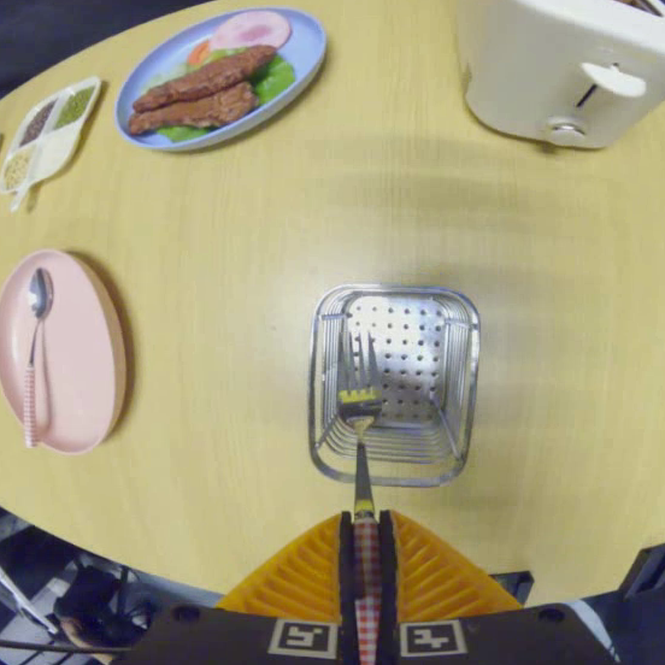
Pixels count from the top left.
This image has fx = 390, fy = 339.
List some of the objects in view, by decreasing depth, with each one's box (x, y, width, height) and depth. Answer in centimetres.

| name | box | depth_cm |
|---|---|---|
| green lettuce leaf | [157, 55, 139, 88] | 23.8 |
| cooked meat | [128, 81, 130, 54] | 22.1 |

